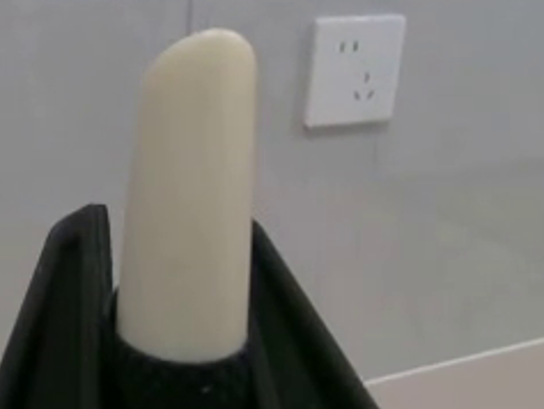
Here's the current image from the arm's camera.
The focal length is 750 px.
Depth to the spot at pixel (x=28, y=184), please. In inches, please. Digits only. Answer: 21.5
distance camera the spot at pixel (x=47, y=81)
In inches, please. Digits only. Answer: 20.9
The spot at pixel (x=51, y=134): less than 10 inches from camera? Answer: Nope.
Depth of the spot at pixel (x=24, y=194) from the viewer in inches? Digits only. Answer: 21.5
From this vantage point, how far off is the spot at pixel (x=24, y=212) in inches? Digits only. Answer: 21.7
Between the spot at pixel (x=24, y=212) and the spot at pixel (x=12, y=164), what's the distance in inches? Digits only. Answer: 1.6
